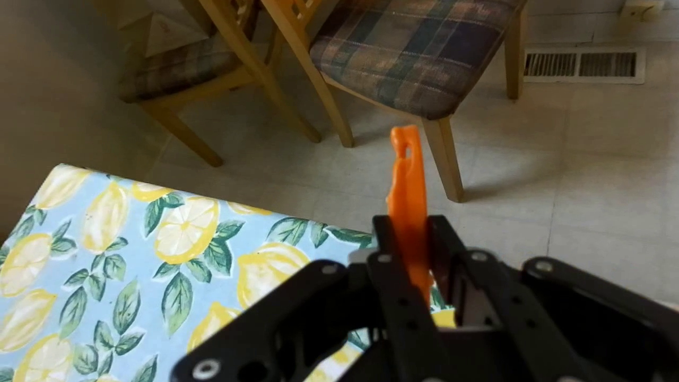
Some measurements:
**How much distance separates the camera from the chair at (418, 53)?**
31.6 in

**distance camera the spot at pixel (99, 122)**
54.7 in

**Farther one, the spatula at (409, 180) or the spot at pixel (25, 53)?**
the spot at pixel (25, 53)

**What depth does the camera see the spot at pixel (159, 153) at?**
64.5 in

**Tell me how far into the scene the spot at pixel (241, 75) sits, measured from the camera.**
43.1 in

**Camera-wise, the spot at pixel (61, 297) or the spot at pixel (58, 86), which is closer?**
the spot at pixel (61, 297)

**The spot at pixel (248, 314) — depth?**
3.9 in

